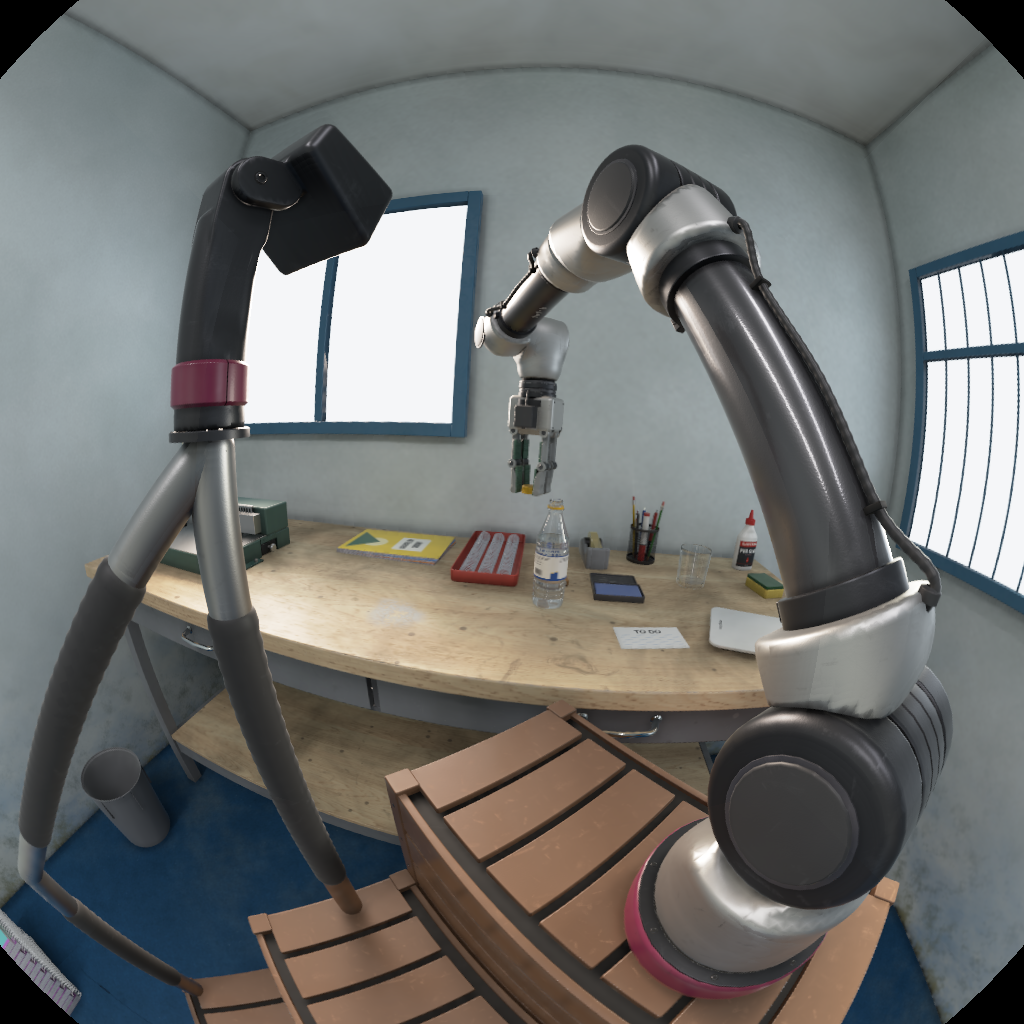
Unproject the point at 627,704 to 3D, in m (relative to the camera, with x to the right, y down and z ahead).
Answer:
(0.167, 0.278, 0.523)

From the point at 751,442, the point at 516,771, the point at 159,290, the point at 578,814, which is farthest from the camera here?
the point at 159,290

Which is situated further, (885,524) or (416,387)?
(416,387)

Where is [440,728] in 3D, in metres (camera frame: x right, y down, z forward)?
(-0.235, 0.710, 1.183)

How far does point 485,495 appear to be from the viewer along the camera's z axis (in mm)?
1184

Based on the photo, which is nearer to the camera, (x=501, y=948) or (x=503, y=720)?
(x=501, y=948)

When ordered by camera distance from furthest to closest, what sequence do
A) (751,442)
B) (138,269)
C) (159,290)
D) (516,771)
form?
(159,290), (138,269), (516,771), (751,442)

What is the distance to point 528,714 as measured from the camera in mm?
611

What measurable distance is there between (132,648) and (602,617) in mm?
1313

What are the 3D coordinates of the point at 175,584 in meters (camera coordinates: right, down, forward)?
(-0.762, 0.164, 0.683)

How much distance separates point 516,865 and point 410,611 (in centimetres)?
52.1

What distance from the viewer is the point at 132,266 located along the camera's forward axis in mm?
735

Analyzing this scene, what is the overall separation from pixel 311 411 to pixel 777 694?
1.365m

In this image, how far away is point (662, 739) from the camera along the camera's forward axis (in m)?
0.596

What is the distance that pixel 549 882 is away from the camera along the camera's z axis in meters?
0.240

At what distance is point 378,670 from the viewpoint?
0.561 m

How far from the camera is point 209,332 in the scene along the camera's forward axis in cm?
15.5

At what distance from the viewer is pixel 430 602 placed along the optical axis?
30.37 inches

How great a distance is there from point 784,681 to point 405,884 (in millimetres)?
557

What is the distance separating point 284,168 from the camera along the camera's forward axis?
0.150 m

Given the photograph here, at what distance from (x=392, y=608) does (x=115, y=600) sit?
59.3cm

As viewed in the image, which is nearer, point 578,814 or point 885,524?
point 885,524

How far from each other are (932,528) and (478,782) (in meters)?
1.443
